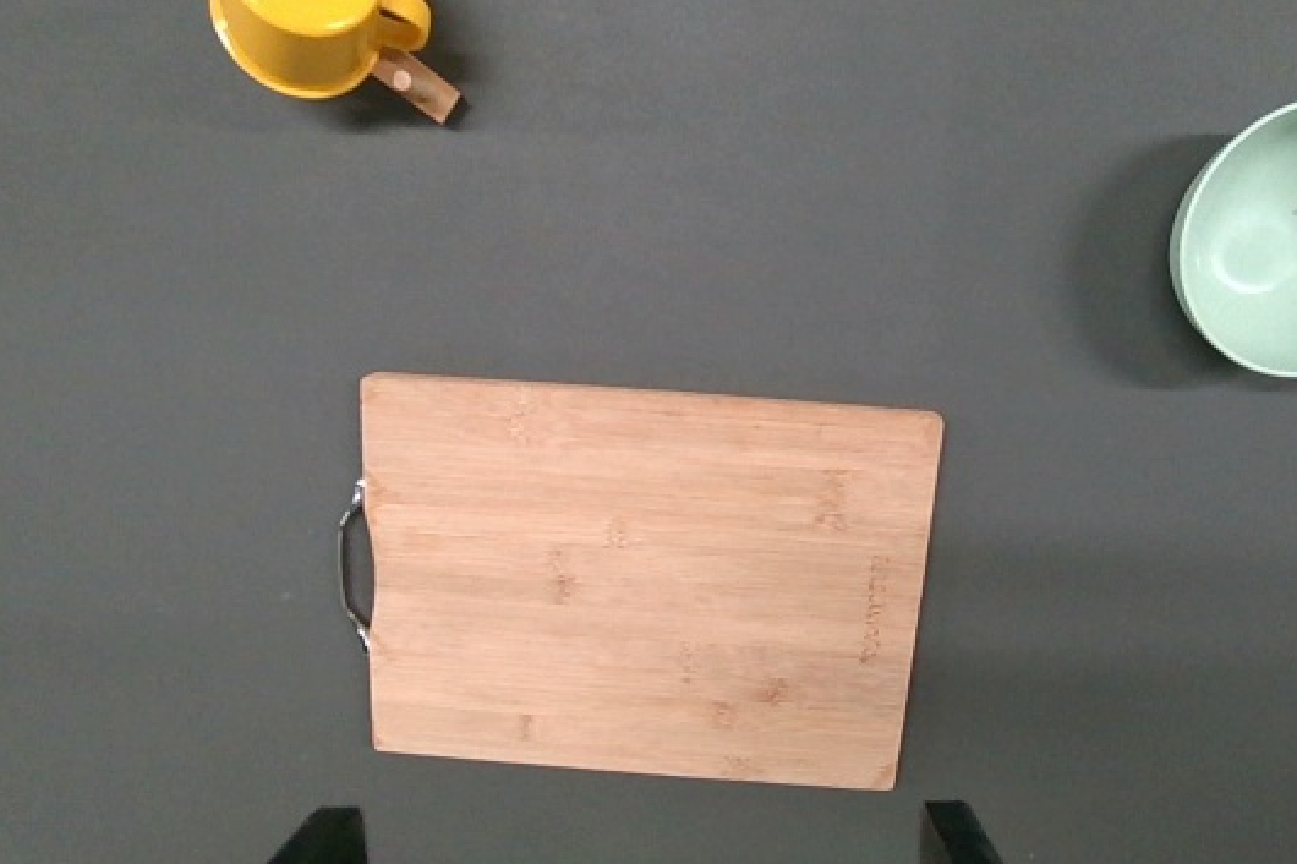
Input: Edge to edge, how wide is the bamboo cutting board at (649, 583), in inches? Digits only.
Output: 12.9
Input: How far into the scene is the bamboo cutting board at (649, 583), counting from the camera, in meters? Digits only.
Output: 0.561
